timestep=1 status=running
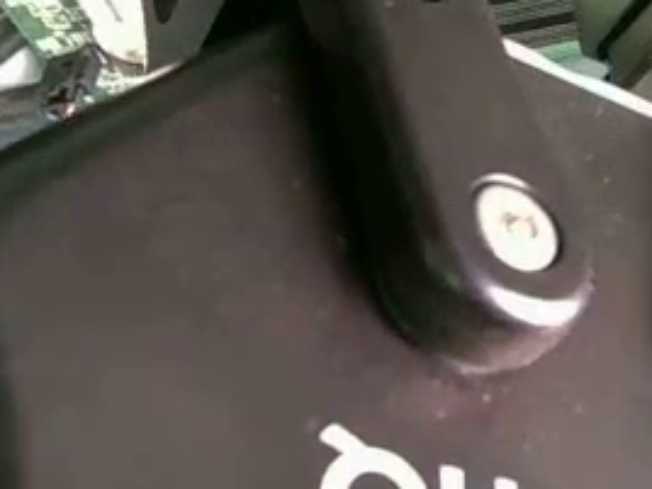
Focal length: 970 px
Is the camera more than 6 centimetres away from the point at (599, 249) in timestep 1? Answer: yes
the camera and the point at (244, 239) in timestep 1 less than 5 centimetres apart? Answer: no
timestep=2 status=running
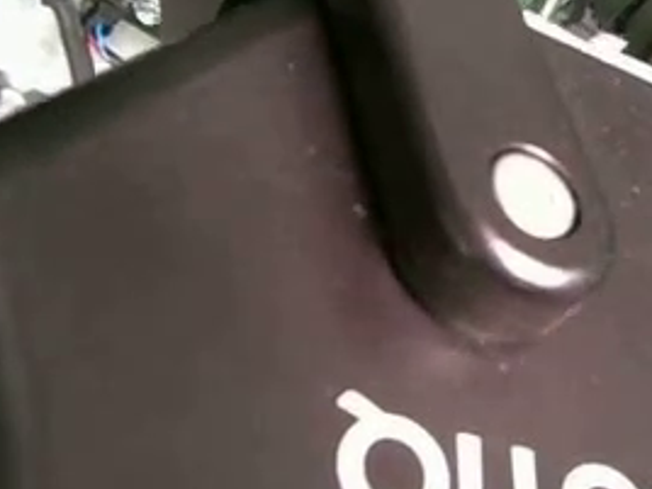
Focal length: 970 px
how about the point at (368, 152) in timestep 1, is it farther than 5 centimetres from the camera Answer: yes
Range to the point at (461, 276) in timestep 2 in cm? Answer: 6.7
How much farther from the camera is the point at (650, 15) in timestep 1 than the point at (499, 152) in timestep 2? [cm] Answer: 6.3
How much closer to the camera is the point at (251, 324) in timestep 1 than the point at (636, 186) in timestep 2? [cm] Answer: 2.3
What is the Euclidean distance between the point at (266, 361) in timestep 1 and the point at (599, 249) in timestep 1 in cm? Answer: 3.2
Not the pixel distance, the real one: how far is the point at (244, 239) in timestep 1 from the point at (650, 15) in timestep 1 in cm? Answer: 9.0
